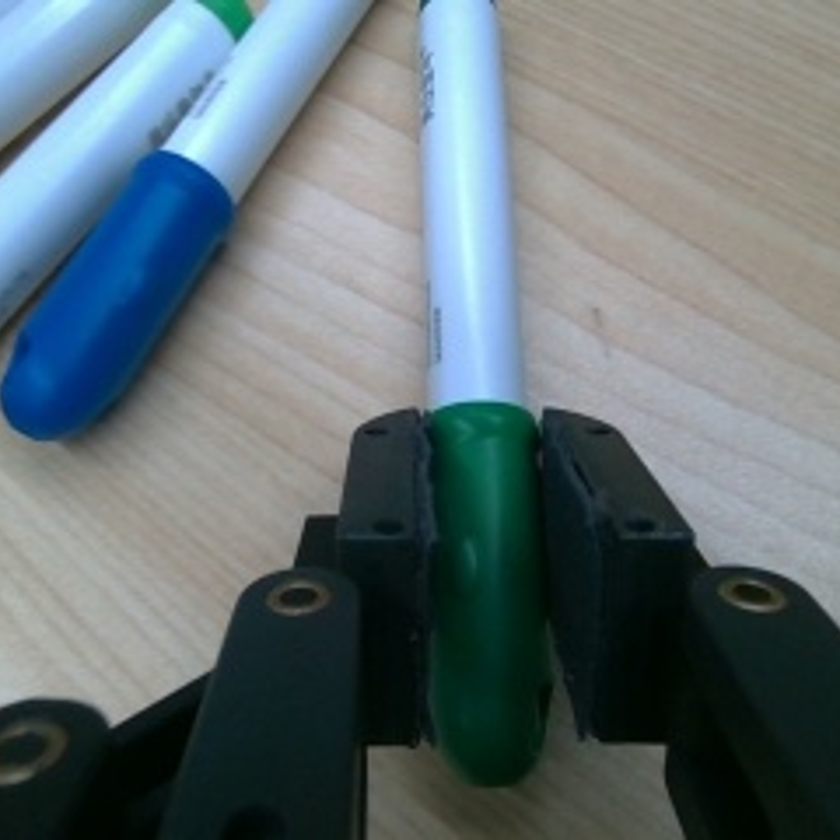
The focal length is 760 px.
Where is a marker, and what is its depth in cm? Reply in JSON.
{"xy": [96, 323], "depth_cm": 10.9}
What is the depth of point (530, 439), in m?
0.092
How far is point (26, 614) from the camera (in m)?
0.108
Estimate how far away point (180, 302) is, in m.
0.127
